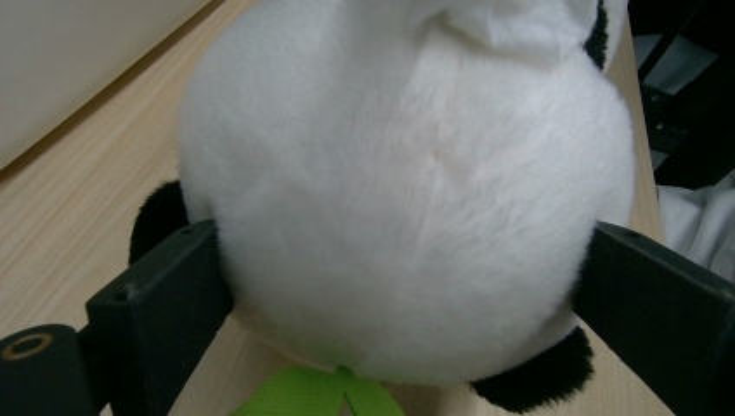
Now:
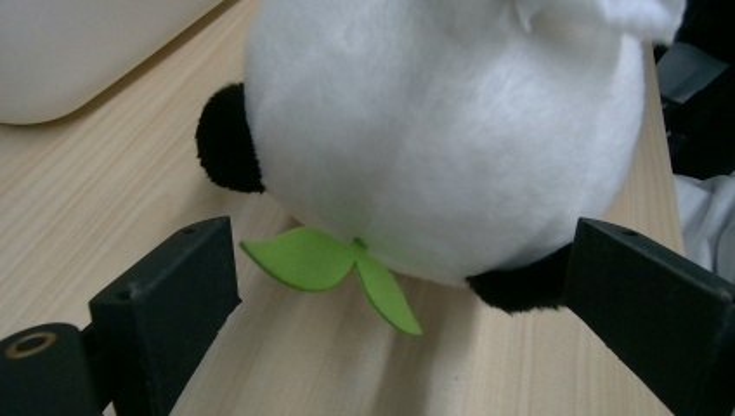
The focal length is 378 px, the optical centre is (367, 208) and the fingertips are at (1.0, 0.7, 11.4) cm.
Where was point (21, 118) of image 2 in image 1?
out of view
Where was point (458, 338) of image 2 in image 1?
out of view
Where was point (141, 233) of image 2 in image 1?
[67, 314]
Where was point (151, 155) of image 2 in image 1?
[84, 219]
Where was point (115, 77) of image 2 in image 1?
[42, 132]
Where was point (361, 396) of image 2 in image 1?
out of view
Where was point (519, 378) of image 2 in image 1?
out of view
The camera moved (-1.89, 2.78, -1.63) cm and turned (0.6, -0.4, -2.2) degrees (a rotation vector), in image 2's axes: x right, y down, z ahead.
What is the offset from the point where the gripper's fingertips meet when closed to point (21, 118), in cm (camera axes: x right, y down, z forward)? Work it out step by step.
Same point in image 1: out of view, so can't triangulate
Depth: about 16.4 cm
Right of the camera: about -15.2 cm
Down from the camera: about -3.9 cm
Offset = (right, down, depth) - fingertips = (-15.2, -3.9, 16.4) - (1.0, 0.7, 11.4) = (-16.2, -4.6, 5.0) cm
If I closed now, would that point be between the fingertips? no
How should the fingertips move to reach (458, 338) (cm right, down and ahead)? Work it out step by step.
Same point in image 1: out of view, so can't triangulate
Depth: about 15.9 cm
Right of the camera = (x - centre x) * depth / focal length = (458 - 367) * 15.9 / 378 = 3.8 cm
Down from the camera = (y - centre y) * depth / focal length = (338 - 208) * 15.9 / 378 = 5.5 cm
Offset = (right, down, depth) - fingertips = (3.8, 5.5, 15.9) - (1.0, 0.7, 11.4) = (2.8, 4.8, 4.5) cm
If I closed now, would that point be between the fingertips? no
